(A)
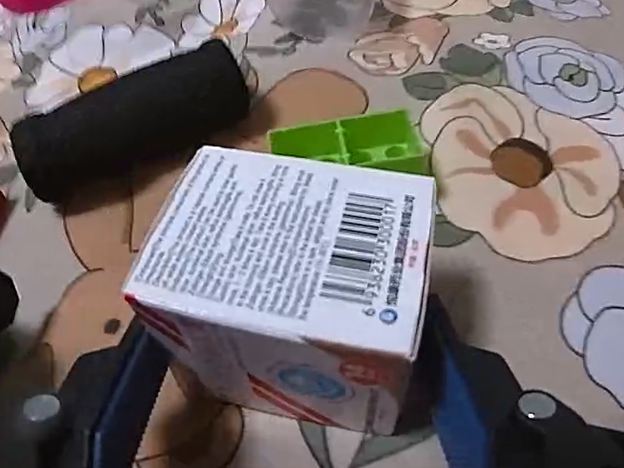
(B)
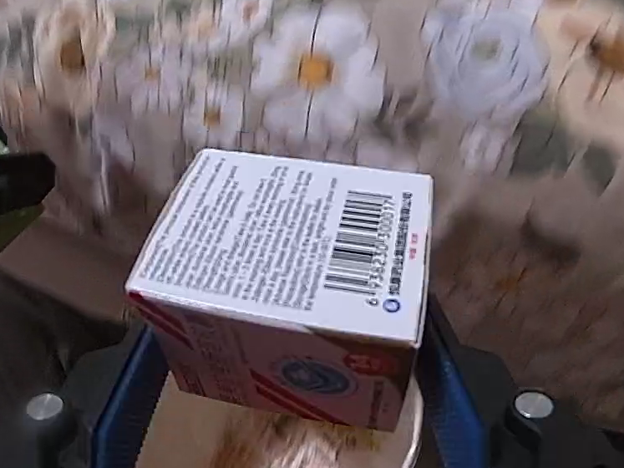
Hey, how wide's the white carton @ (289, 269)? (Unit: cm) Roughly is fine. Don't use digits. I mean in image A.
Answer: five centimetres
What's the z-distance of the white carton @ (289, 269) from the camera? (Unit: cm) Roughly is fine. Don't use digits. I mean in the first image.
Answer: nine centimetres
